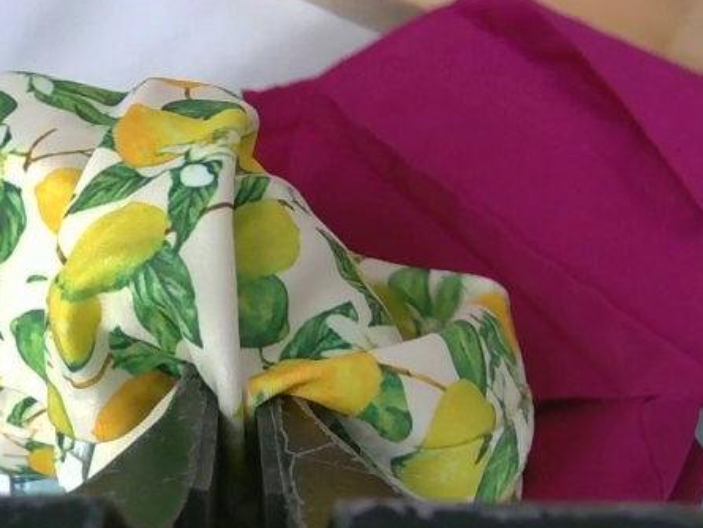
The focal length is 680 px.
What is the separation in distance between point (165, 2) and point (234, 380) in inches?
15.97

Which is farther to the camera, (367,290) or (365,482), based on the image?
(367,290)

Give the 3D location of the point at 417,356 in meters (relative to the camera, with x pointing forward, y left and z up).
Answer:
(0.136, -0.012, -0.018)

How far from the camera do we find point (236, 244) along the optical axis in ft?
0.43

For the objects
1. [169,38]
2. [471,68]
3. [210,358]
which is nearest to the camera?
[210,358]

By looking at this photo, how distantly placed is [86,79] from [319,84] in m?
0.21

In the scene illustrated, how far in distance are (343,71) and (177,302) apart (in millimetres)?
235

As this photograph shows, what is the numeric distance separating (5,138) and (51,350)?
0.06 metres

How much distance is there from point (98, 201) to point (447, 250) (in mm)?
201

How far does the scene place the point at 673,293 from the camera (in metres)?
0.28

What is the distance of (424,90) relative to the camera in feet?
1.05

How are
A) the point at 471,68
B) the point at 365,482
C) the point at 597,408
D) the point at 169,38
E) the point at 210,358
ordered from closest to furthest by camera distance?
the point at 365,482
the point at 210,358
the point at 597,408
the point at 471,68
the point at 169,38

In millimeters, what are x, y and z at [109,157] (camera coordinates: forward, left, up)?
(136, 50, 22)

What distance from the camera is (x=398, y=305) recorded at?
161 millimetres

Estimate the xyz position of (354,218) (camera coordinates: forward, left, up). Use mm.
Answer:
(321, 0, 21)

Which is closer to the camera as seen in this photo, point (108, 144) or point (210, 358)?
point (210, 358)

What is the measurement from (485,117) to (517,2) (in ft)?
0.23

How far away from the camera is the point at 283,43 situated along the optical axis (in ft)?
1.46

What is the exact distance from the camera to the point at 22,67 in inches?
17.72

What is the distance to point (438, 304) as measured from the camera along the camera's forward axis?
0.16 meters

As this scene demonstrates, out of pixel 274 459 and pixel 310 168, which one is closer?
pixel 274 459

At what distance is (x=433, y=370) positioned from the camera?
13.7 cm

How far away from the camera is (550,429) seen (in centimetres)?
29.7
